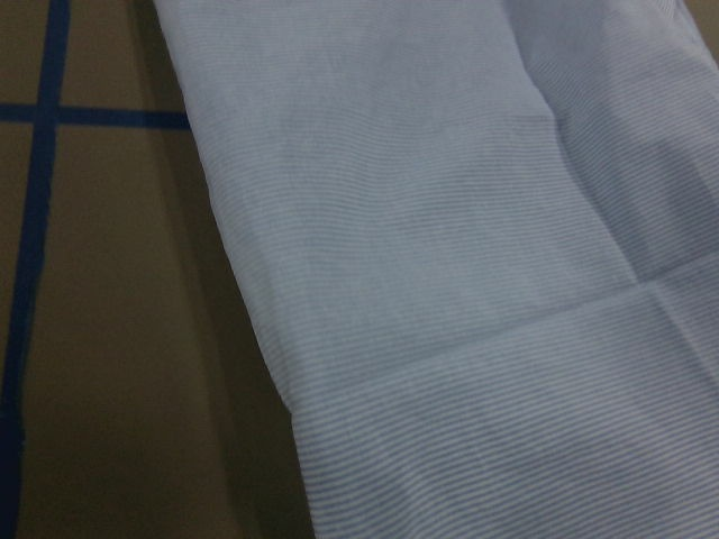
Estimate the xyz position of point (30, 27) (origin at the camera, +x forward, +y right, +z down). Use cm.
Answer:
(26.2, -16.6, -12.4)

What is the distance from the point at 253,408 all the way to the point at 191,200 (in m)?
0.100

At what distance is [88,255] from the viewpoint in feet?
0.748

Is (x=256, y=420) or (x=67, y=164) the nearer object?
(x=256, y=420)

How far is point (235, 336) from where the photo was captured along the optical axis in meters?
0.227

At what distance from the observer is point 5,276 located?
21.8 centimetres

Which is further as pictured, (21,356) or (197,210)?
(197,210)

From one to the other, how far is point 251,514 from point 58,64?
230mm

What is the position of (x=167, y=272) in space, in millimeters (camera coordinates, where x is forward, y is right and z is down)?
(232, -85, 0)

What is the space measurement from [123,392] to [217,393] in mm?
37

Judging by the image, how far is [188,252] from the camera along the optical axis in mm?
236

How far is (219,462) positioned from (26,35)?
0.230 metres

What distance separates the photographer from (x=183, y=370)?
220mm

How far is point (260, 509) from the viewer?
8.20 inches

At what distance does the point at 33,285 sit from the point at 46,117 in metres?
0.084

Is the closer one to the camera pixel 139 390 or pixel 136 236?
pixel 139 390

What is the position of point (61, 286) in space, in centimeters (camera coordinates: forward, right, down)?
(22.1, -12.6, 0.6)

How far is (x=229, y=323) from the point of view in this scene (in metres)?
0.229

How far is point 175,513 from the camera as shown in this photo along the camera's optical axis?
20.3 centimetres

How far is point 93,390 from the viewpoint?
0.211 metres

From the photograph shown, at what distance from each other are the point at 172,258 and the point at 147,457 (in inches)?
3.31
